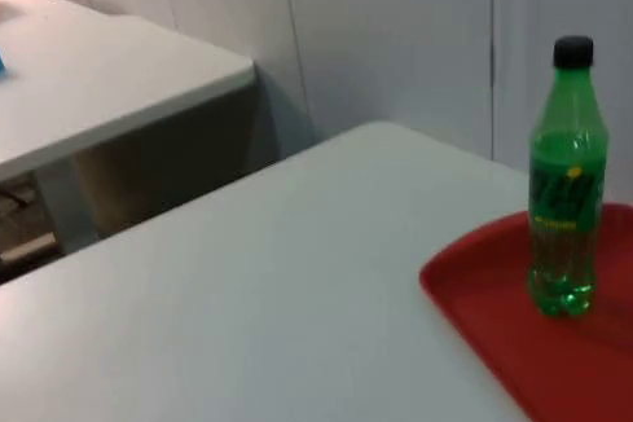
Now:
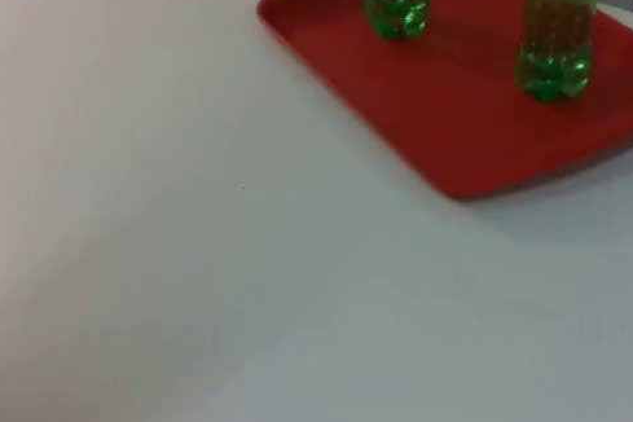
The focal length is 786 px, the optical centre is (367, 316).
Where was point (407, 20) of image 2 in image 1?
[570, 298]
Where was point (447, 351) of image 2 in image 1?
out of view
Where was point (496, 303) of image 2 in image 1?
out of view
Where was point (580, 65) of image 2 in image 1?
out of view
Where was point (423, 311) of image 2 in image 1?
out of view
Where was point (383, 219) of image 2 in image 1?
out of view
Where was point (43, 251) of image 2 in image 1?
out of view
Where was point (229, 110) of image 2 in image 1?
[386, 382]
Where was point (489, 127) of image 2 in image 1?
out of view
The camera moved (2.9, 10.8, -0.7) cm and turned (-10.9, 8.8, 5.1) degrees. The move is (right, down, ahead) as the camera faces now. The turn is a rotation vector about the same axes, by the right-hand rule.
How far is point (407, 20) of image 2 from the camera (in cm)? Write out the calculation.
In image 1: (570, 298)
Lens distortion: small
Without the rotation = (570, 298) rotated by (10.9, -8.8, -5.1) degrees = (439, 136)
Disparity in y = 136 − 20 = 116 px
Pixels from centre = 136 − 316 = -180 px
Depth = (focal length × move down − pixels from centre × move ahead) ÷ disparity = (786 × 10.8 − (-180) × (-0.7)) ÷ 116 = (8488.8 − 126) ÷ 116 = 8362.8 ÷ 116 = 72.1 cm
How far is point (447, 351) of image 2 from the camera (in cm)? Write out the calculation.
In image 1: out of view, so can't triangulate
Estimated depth ≈ 49.7 cm
